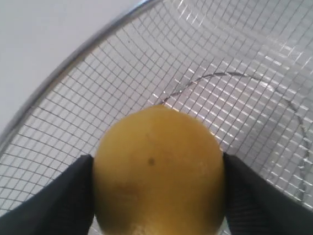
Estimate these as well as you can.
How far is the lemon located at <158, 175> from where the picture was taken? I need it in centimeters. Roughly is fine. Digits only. 10
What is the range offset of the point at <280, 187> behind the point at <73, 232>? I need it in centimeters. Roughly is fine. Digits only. 9
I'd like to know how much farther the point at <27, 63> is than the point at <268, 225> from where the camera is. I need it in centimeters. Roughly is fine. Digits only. 16
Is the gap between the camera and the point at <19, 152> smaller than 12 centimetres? no
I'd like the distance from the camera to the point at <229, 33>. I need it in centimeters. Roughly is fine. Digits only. 18
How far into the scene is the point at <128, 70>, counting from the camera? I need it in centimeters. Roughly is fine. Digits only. 19
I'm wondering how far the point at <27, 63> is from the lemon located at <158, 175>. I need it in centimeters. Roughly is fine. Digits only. 19
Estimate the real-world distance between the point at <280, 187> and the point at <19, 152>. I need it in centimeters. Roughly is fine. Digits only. 17
